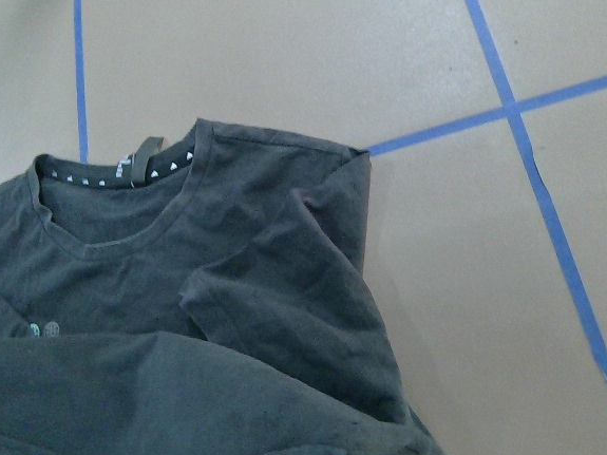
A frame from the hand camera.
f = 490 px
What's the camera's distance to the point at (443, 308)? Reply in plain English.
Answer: From the viewpoint of this photo, the point at (443, 308) is 14.2 inches away.
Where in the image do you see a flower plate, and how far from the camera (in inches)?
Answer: I can't tell, because I don't see any flower plate.
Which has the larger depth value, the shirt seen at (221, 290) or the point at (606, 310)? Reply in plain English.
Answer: Seen from the camera, of the shirt seen at (221, 290) and the point at (606, 310) the further one is the shirt seen at (221, 290).
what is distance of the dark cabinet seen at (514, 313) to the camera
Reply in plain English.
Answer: I don't see any dark cabinet in this image.
